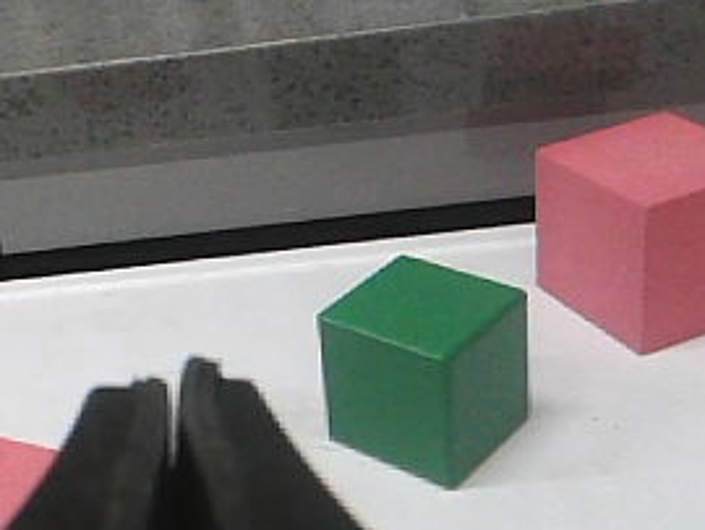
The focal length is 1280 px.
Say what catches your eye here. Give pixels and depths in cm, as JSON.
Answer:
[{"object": "green cube", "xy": [426, 364], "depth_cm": 39.7}]

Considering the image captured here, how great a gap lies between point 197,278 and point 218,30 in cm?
10.5

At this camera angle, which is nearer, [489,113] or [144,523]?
[144,523]

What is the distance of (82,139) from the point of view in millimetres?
518

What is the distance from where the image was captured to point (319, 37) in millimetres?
511

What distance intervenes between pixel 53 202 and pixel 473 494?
0.23m

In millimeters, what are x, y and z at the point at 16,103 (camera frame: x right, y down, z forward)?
(-135, -65, 506)

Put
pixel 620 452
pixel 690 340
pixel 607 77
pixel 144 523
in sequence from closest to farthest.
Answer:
pixel 144 523, pixel 620 452, pixel 690 340, pixel 607 77

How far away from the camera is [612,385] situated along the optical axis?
0.46 metres

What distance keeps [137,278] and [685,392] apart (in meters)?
0.22

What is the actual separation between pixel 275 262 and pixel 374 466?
14.4 cm

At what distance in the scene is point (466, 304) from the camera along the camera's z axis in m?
0.42

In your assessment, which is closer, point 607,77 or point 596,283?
point 596,283

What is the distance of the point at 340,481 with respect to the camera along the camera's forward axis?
42.1cm

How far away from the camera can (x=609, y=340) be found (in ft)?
1.58

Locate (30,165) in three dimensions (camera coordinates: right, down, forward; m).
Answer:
(-0.134, -0.041, 0.523)

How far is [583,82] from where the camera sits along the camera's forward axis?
0.52m

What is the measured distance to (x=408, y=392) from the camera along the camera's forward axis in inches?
16.01
